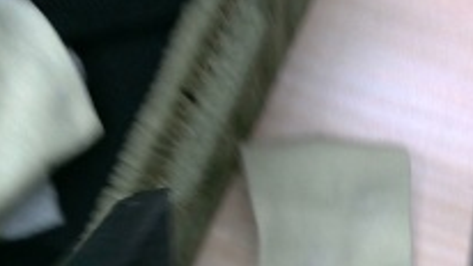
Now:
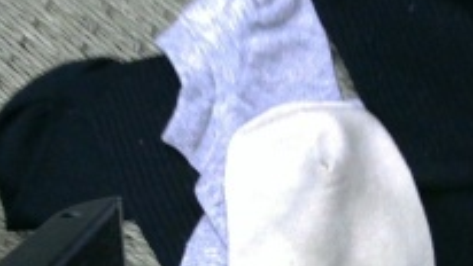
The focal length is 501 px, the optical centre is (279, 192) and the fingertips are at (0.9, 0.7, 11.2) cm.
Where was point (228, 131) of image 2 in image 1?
out of view
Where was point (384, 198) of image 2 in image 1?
[26, 44]
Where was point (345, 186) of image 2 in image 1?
out of view
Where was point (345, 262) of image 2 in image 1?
out of view
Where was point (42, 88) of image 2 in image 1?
out of view
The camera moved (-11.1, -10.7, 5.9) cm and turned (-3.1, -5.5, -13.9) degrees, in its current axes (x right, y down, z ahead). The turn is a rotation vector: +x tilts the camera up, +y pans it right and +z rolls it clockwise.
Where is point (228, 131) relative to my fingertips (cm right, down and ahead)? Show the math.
In image 1: out of view, so can't triangulate
Depth ≈ 19.5 cm
Right of the camera = (x − centre x) × depth / focal length = (228 − 279) × 19.5 / 501 = -2.0 cm
Down from the camera = (y − centre y) × depth / focal length = (131 − 192) × 19.5 / 501 = -2.4 cm
From the fingertips = (right, down, depth) − fingertips = (-2.0, -2.4, 19.5) − (0.9, 0.7, 11.2) = (-2.9, -3.1, 8.3) cm
Is that point where the fingertips would close? no
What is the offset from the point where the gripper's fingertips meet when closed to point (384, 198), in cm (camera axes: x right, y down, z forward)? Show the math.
In image 1: (26, 44)
Lens distortion: small
Without the rotation = (26, 44) rotated by (3.1, 5.5, 13.9) degrees = (123, -29)
Disparity in x = 123 − 384 = -261 px
Pixels from centre = 123 − 279 = -156 px
Depth = (focal length × move right − pixels from centre × move ahead) / disparity = (501 × (-11.1) − (-156) × 5.9) / (-261) = (-5561.1 − (-920.4)) / (-261) = -4640.7 / (-261) = 17.8 cm
Right of the camera = (x − centre x) × depth / focal length = (384 − 279) × 17.8 / 501 = 3.7 cm
Down from the camera = (y − centre y) × depth / focal length = (198 − 192) × 17.8 / 501 = 0.2 cm
From the fingertips = (right, down, depth) − fingertips = (3.7, 0.2, 17.8) − (0.9, 0.7, 11.2) = (2.8, -0.5, 6.6) cm
Is that point where the fingertips would close? no
